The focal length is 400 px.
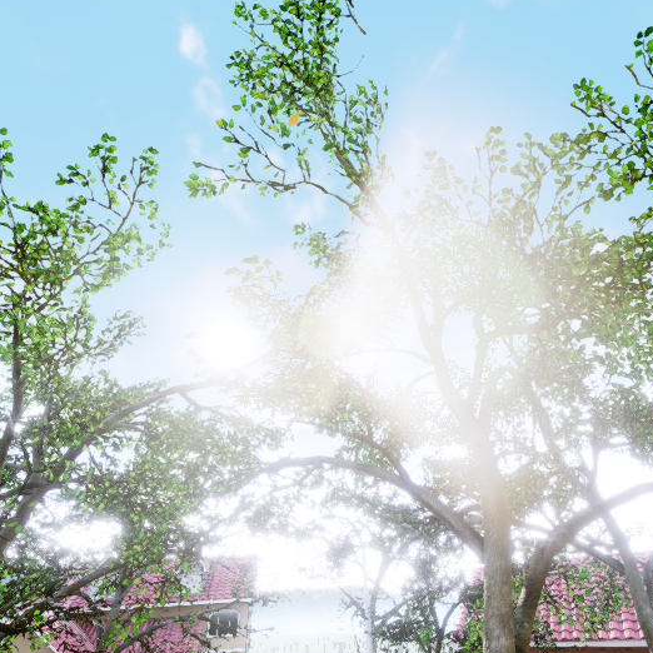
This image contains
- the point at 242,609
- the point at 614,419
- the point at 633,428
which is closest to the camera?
the point at 633,428

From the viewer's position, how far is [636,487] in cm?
652

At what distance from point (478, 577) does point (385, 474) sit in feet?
71.5

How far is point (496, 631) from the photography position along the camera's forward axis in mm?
5298

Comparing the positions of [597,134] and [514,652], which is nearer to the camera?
[514,652]

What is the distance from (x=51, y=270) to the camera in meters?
7.91

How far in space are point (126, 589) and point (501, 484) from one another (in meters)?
20.8

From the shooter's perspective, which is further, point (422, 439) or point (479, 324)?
point (422, 439)

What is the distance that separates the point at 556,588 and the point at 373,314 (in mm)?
20967

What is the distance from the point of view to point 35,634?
23.5 meters

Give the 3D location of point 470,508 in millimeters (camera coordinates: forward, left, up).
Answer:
(7617, -2835, -3537)

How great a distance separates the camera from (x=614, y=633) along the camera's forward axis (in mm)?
16270

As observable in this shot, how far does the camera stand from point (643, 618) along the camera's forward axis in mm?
10914

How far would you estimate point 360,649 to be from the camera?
6059cm

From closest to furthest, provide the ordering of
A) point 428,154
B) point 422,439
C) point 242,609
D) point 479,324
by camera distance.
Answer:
point 428,154, point 479,324, point 422,439, point 242,609

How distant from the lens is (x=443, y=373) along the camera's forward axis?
8.60 m

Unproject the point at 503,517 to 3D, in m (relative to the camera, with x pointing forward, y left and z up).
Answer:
(6.09, -2.79, -2.98)

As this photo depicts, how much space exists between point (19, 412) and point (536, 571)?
1057 centimetres

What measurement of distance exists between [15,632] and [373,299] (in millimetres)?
11048

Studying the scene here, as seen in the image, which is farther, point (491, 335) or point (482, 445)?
point (491, 335)

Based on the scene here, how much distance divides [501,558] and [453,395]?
3035mm

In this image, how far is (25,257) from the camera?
7.37 metres

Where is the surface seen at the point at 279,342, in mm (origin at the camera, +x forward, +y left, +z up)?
(4924, 550, -190)
